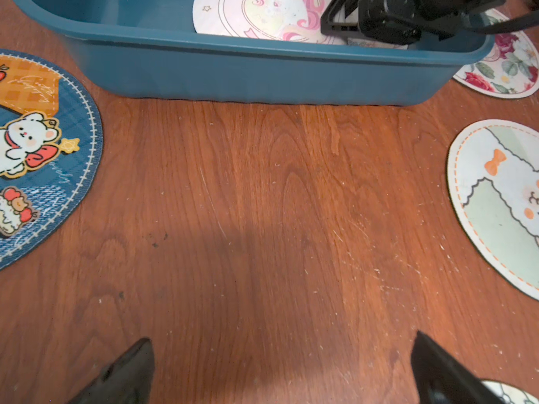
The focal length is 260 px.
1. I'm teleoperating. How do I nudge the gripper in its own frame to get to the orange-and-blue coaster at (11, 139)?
Left: 19.6 cm, up: 3.6 cm, forward: 12.2 cm.
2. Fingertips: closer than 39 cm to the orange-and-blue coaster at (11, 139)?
Yes.
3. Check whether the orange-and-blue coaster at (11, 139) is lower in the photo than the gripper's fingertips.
No.
